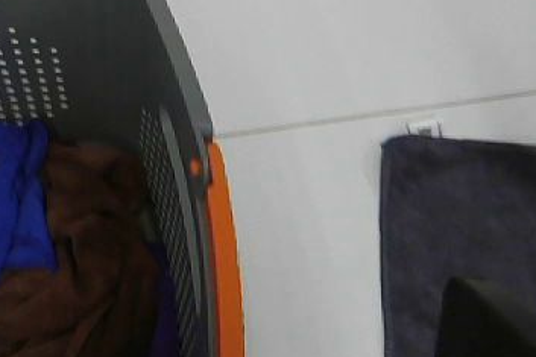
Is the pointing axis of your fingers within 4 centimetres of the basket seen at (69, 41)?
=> no
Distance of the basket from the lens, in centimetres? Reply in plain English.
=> That's 42.7 centimetres.
